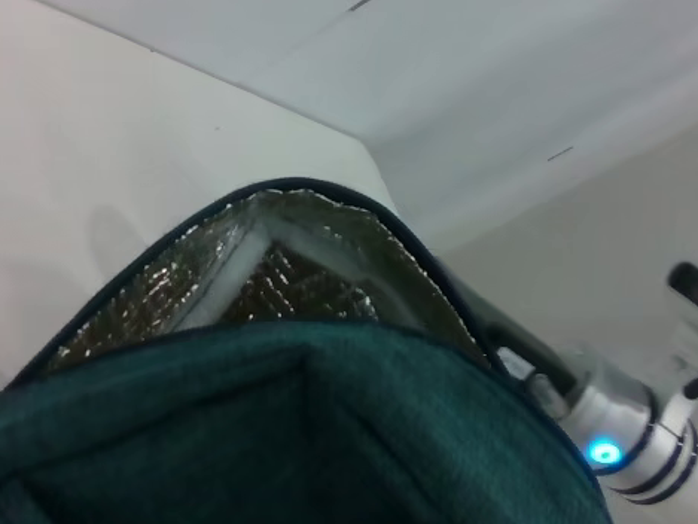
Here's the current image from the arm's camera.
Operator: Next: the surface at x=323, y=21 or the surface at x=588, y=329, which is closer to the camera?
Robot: the surface at x=323, y=21
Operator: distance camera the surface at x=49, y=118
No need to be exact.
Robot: 45 cm
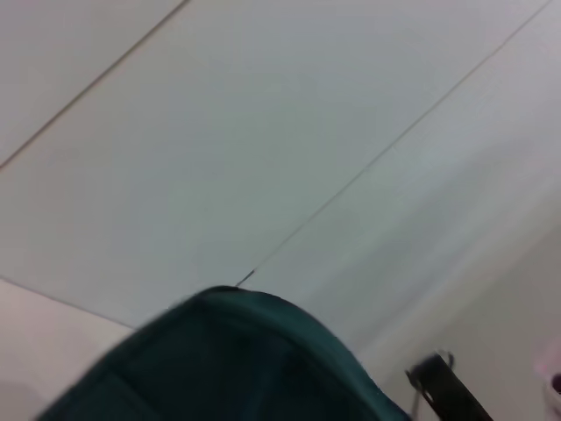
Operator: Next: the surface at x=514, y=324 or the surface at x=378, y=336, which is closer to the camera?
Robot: the surface at x=378, y=336
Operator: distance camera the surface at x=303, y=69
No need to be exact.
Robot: 52 cm
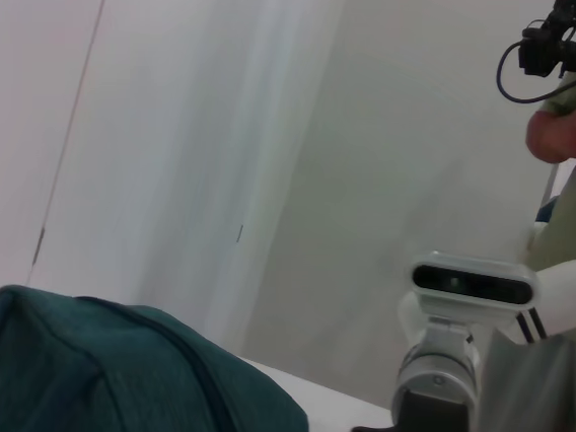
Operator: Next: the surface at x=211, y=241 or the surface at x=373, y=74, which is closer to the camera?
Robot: the surface at x=211, y=241
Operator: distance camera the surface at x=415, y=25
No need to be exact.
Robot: 169 cm
